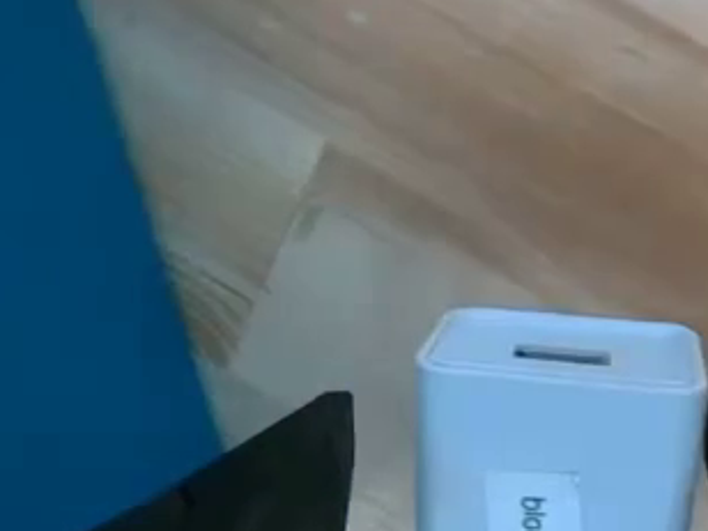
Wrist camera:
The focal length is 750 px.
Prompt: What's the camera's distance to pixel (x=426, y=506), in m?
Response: 0.090 metres

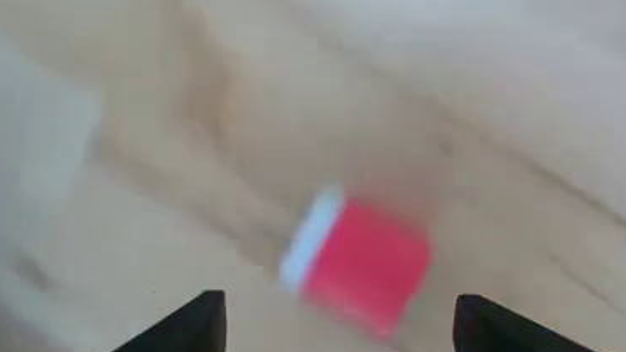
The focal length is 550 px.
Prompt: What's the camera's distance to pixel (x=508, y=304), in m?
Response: 0.168 metres

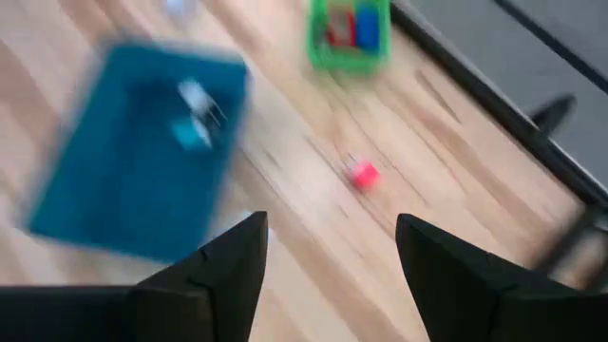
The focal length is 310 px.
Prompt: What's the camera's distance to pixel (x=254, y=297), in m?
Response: 0.088 metres

